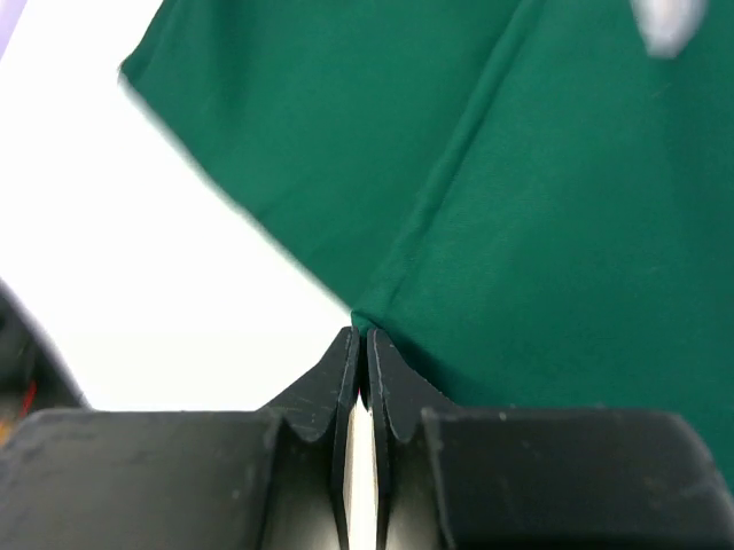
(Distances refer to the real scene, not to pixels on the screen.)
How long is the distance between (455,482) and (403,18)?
33.3cm

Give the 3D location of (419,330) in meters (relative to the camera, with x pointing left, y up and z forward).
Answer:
(-0.034, -0.036, 0.282)

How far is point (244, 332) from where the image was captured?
0.352 metres

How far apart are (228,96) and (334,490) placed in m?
0.346

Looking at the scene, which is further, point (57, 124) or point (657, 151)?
point (57, 124)

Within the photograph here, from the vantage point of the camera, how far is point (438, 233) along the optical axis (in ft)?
0.924

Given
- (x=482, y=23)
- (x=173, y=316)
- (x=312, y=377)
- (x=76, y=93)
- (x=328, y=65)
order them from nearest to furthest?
(x=312, y=377) < (x=482, y=23) < (x=328, y=65) < (x=173, y=316) < (x=76, y=93)

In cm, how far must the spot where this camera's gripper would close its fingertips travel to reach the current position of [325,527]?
8.3

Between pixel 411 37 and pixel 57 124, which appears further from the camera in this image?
pixel 57 124

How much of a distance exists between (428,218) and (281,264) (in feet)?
0.393

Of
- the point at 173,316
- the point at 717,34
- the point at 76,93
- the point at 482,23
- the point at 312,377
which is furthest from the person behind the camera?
the point at 76,93

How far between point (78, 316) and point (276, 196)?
253mm

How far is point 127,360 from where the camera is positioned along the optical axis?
404mm

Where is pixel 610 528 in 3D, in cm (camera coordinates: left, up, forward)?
(-1.5, -1.6, 2.8)

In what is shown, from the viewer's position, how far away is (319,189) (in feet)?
1.058

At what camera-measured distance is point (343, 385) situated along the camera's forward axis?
0.098 metres

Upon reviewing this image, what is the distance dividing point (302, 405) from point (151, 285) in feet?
1.179

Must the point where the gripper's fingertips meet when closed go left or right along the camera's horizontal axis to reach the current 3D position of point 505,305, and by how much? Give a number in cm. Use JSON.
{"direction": "right", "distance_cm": 8.5}

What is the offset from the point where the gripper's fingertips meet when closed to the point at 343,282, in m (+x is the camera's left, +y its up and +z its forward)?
(0.012, 0.012, 0.167)

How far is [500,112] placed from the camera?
0.273 meters

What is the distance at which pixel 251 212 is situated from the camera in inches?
13.75

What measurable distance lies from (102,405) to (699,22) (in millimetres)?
522

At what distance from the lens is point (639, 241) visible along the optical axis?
241mm

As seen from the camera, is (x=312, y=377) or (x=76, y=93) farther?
(x=76, y=93)

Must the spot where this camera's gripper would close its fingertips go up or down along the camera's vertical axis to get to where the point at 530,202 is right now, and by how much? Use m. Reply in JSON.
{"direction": "up", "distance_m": 0.060}

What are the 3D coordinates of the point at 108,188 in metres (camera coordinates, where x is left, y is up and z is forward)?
(0.242, 0.080, 0.423)

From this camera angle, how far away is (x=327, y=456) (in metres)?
0.066
